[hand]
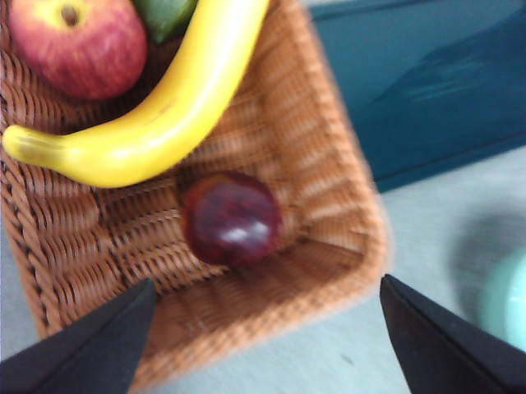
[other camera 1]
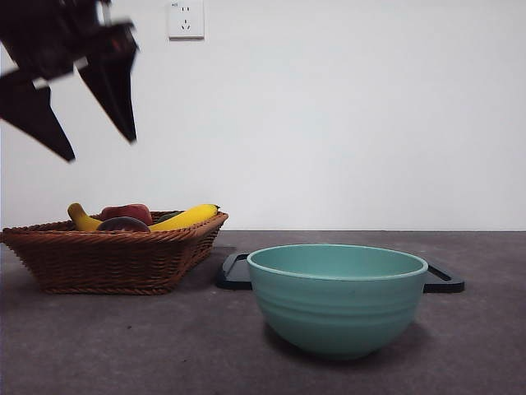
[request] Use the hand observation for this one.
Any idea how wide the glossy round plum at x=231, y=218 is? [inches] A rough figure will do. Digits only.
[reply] 2
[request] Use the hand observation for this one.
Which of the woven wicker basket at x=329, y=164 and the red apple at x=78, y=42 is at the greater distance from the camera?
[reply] woven wicker basket
